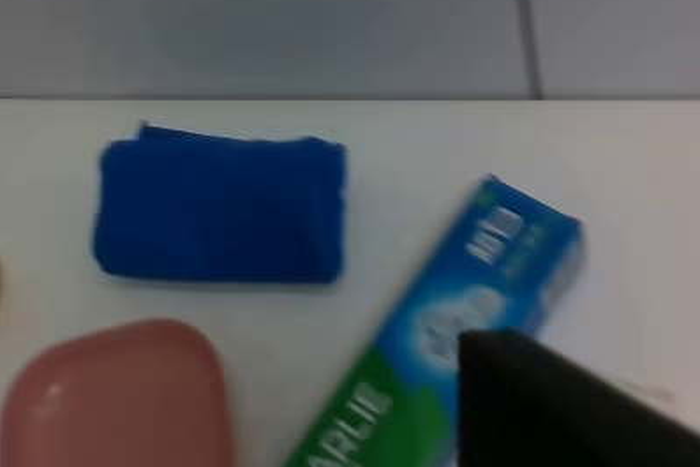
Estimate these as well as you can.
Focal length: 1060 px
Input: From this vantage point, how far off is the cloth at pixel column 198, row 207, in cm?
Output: 63.0
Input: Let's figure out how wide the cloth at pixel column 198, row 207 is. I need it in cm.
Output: 8.5
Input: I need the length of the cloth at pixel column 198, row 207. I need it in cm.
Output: 15.0
